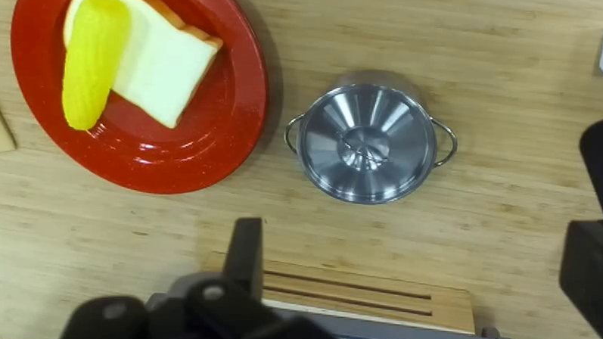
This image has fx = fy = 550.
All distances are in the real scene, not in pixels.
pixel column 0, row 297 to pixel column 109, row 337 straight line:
0.794 meters
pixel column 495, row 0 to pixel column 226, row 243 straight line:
0.392 meters
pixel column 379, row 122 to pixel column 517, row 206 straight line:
0.192 meters
